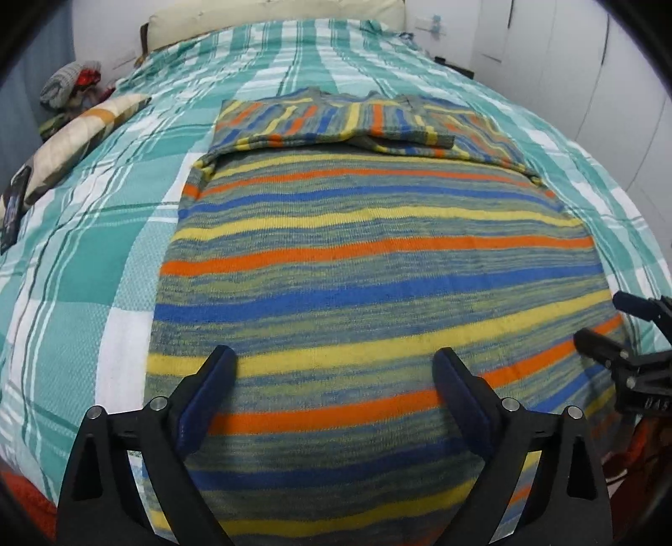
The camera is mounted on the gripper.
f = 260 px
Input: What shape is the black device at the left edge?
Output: It is long and narrow, like a slim bar.
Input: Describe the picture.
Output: A multicoloured striped cloth is spread on a bed with a green and white plaid cover, with black gripper fingers in front of it, a second gripper at the right and a pillow at the left.
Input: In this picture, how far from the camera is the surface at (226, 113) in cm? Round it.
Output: 26 centimetres
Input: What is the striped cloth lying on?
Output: The striped cloth is lying on a bed covered with a teal and white plaid sheet.
